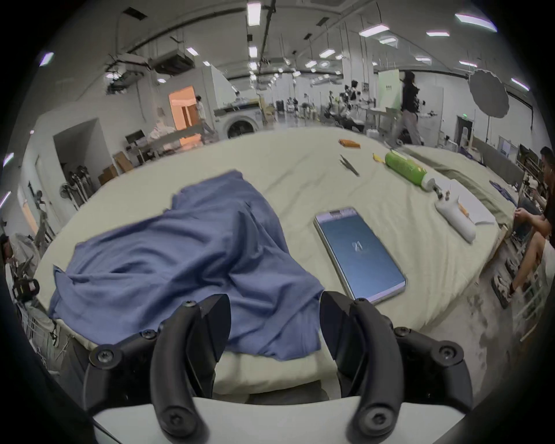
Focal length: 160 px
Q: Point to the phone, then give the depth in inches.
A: (359, 252), 7.3 inches
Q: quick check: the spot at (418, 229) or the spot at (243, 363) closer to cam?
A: the spot at (243, 363)
